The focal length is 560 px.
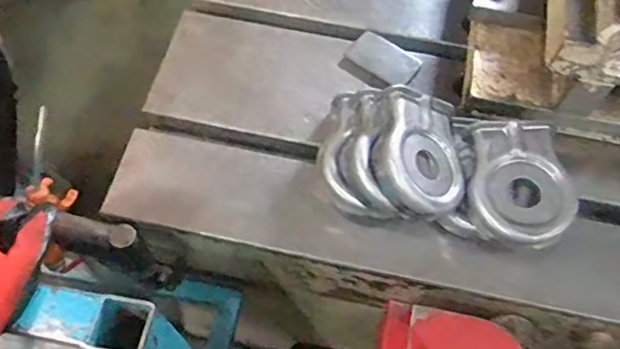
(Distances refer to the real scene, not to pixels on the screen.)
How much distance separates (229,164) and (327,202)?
11.4cm

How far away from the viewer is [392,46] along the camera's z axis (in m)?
0.69

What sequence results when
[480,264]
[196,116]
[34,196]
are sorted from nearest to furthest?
[34,196] → [480,264] → [196,116]

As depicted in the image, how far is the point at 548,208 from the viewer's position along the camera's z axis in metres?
0.52

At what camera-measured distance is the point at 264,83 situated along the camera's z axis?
66.1 cm

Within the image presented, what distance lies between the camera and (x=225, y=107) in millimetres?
645

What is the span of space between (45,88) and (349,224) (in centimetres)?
126.5

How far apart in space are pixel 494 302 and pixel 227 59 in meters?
0.40

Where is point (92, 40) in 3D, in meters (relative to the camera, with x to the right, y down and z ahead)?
(-0.615, -0.380, 1.570)

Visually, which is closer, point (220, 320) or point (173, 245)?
point (173, 245)

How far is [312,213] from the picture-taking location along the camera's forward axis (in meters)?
0.59

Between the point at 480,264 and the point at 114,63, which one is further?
the point at 114,63

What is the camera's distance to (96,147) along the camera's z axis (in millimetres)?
1612

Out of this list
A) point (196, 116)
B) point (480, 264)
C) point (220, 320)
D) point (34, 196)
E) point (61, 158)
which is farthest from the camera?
point (61, 158)

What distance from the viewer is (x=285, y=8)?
2.351 feet

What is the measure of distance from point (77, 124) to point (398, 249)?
50.35 inches

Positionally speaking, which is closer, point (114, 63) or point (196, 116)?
point (196, 116)

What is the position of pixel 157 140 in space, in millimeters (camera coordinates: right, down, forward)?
(-169, -38, 617)

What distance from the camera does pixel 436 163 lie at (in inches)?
21.62

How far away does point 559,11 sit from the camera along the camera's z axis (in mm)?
541

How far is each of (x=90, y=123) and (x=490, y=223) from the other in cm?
136.1

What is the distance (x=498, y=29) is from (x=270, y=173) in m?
0.32

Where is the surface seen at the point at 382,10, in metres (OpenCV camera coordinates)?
(0.094, -0.210, 0.713)
